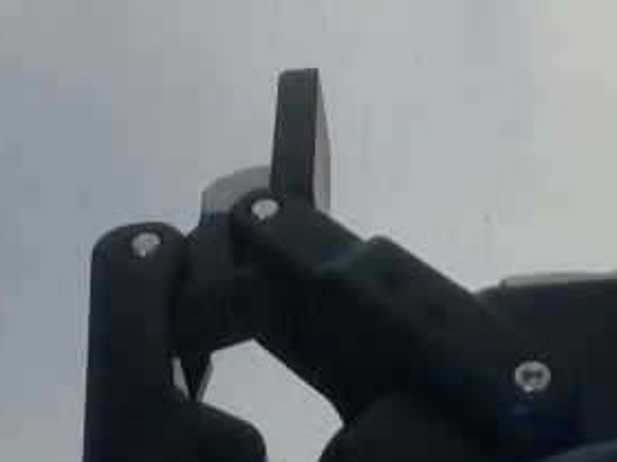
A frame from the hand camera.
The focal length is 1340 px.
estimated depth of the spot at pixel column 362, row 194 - 53.1 cm.
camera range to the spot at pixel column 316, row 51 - 49.4 cm.
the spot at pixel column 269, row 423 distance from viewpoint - 60.8 cm.
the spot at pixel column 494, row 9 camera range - 48.0 cm.
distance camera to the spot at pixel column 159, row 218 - 54.4 cm.
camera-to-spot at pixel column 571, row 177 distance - 52.0 cm.
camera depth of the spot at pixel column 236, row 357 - 58.6 cm.
